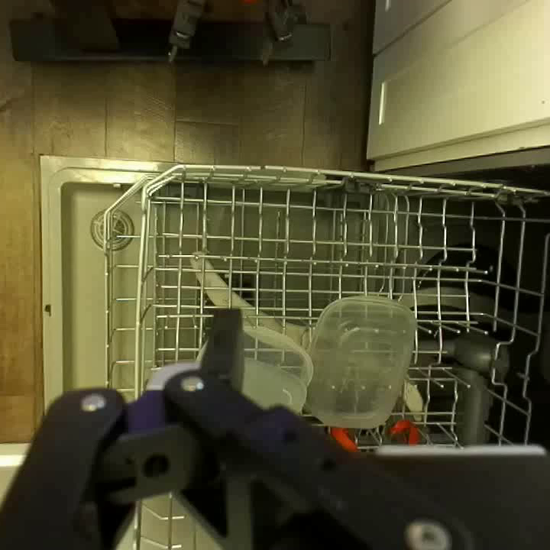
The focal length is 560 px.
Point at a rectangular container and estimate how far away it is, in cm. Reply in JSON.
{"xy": [363, 358], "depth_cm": 76.1}
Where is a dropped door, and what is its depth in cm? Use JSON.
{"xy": [81, 251], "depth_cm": 111.5}
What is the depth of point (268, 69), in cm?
134.8
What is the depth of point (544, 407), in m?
0.772
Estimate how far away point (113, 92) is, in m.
1.274
